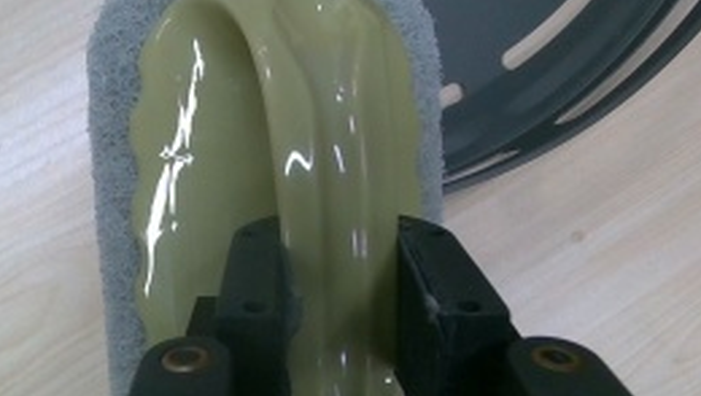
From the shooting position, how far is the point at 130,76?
101 millimetres

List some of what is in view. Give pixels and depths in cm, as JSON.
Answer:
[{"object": "olive-green scrubber", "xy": [279, 136], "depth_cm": 9.0}]

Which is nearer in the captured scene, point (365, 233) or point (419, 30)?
point (365, 233)

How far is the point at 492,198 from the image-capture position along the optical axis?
10.22 inches

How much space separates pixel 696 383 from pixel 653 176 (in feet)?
0.343

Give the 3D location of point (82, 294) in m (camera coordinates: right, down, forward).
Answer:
(-0.103, 0.037, 0.214)

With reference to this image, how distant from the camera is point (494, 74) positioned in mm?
256

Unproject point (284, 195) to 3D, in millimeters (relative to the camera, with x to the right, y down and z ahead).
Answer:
(-10, 0, 90)

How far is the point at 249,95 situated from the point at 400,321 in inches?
1.75

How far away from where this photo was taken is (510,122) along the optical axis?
0.257m

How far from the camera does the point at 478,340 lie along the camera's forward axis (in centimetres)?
7.6

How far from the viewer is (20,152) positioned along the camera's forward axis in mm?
205

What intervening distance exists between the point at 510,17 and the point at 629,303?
0.141 meters

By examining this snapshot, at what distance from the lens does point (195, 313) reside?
8.3 cm

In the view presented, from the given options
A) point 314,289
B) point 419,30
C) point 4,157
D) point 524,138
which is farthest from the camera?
point 524,138

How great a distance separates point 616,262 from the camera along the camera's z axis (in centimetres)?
27.9

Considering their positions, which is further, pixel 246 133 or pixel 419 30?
pixel 419 30

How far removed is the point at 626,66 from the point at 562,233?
76 mm
